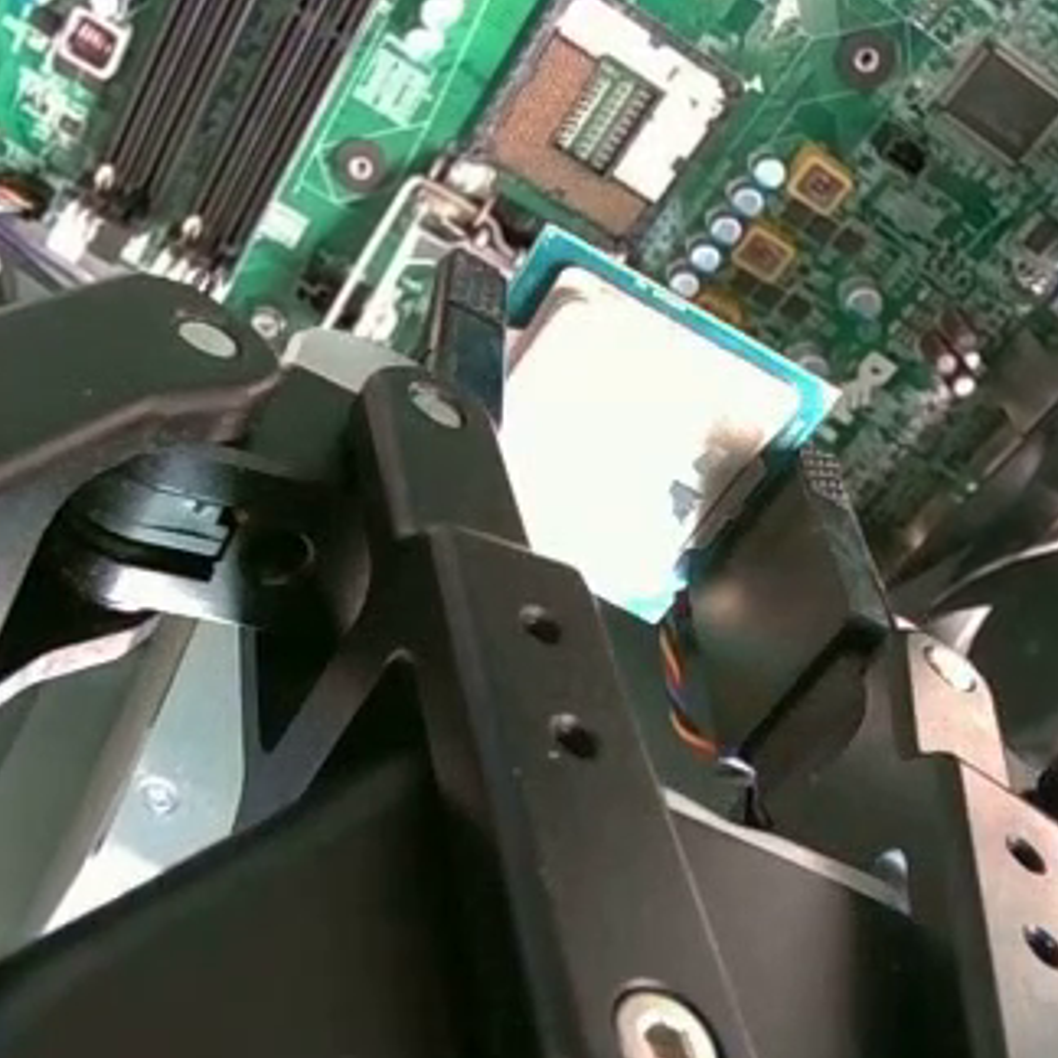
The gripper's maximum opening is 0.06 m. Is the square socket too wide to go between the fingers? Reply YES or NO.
NO
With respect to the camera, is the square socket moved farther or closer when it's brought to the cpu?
closer
